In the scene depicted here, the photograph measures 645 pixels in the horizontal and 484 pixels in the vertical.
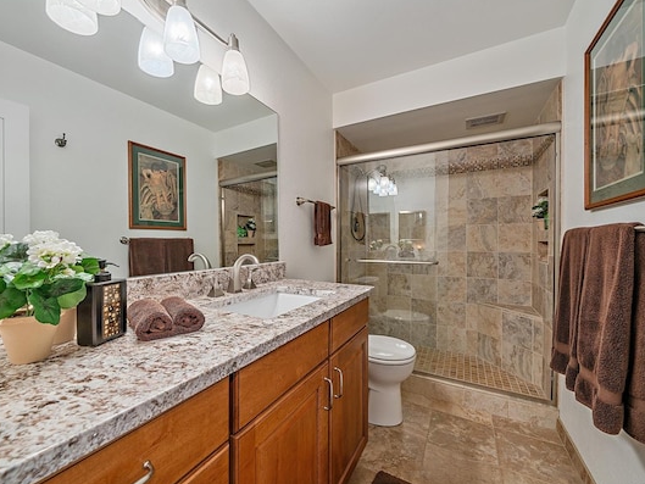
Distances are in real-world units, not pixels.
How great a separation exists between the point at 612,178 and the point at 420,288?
5.91ft

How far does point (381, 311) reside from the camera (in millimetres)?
2760

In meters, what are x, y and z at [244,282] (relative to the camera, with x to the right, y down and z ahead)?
(-0.40, 0.20, 1.43)

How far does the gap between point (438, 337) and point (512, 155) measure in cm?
172

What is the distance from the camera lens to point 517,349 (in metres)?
2.15

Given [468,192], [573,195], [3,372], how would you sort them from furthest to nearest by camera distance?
[468,192] > [573,195] > [3,372]

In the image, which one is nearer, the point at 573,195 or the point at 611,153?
the point at 611,153

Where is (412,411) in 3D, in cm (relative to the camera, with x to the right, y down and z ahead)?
(59, 111, 187)

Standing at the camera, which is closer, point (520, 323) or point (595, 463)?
point (595, 463)

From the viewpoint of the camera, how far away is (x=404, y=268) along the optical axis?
2.82 m

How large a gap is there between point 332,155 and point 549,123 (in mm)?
1446

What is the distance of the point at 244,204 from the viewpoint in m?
1.48

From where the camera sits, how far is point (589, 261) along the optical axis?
1.07 metres

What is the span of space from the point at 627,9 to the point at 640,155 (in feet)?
1.84

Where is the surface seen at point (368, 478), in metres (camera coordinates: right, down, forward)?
(0.22, 1.11, 1.33)

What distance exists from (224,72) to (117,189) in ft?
2.24

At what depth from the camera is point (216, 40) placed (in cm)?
128

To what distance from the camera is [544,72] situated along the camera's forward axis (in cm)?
172

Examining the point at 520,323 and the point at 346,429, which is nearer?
the point at 346,429

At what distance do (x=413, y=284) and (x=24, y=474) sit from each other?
9.14 ft

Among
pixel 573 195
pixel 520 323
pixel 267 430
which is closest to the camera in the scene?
pixel 267 430

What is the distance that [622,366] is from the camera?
0.86 m

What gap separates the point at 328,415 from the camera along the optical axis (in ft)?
3.29
